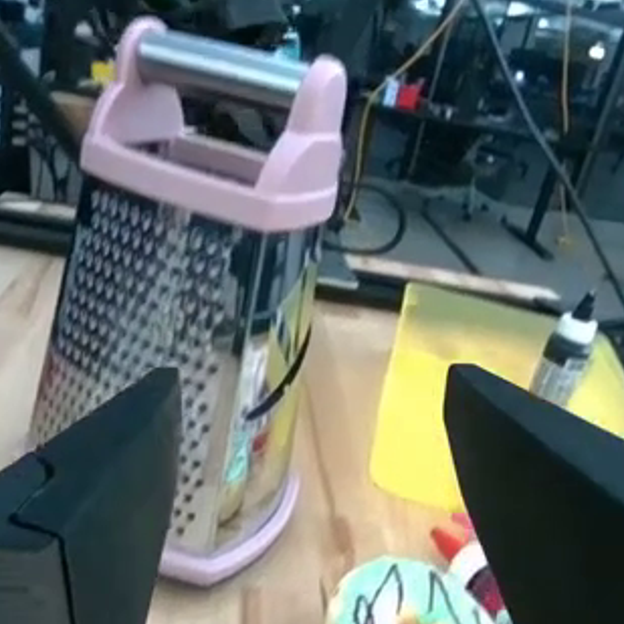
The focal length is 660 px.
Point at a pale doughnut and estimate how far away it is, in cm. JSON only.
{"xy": [402, 614], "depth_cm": 31.0}
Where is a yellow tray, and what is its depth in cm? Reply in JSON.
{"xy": [457, 328], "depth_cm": 62.7}
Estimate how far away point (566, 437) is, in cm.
7.8
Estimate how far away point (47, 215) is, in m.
0.755
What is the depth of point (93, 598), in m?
0.066
